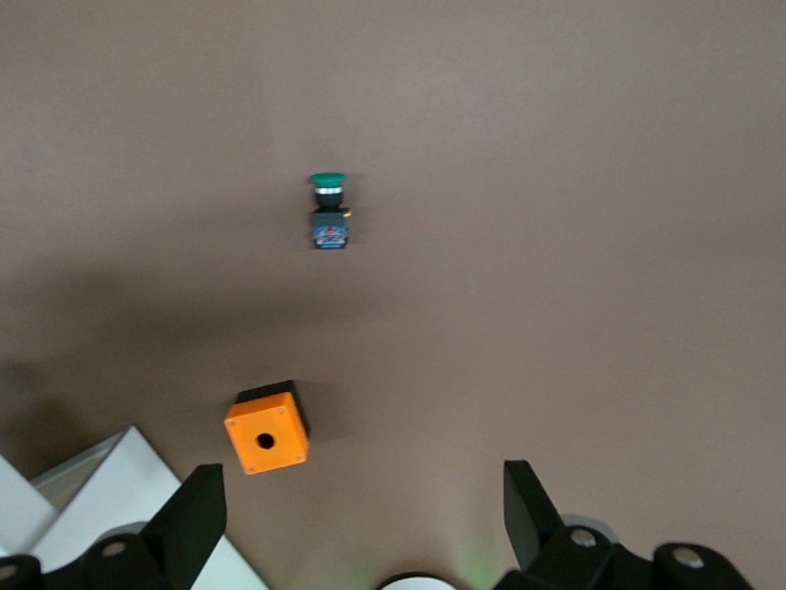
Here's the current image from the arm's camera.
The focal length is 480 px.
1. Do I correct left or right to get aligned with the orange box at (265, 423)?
The answer is left.
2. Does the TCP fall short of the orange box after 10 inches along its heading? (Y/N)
Y.
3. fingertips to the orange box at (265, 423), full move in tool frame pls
Shift 5.2 inches to the left, 4.9 inches down and 14.2 inches forward.
